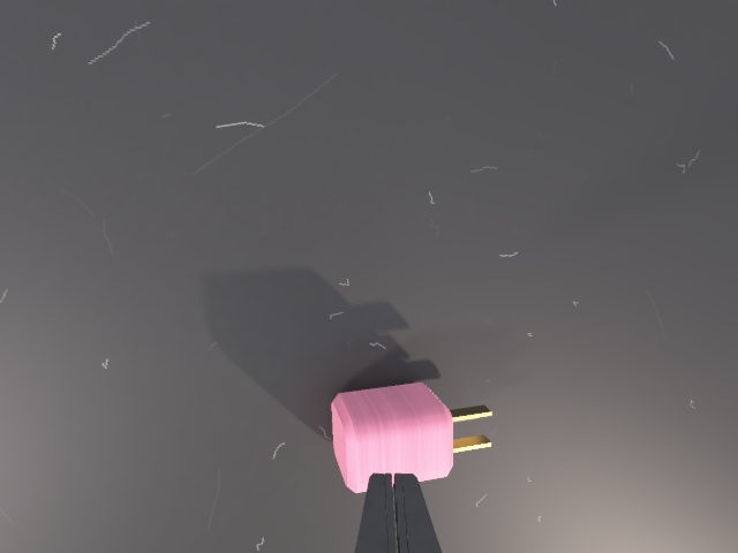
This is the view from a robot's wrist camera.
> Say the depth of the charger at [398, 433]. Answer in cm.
Around 17.4 cm.
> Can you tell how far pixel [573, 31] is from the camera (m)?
Around 0.199 m.
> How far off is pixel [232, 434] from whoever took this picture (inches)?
Around 7.6 in.
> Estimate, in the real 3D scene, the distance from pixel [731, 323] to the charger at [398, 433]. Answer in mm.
Around 183 mm.
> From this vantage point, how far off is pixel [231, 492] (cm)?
Around 19.7 cm.
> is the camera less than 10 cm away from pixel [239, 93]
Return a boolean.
False
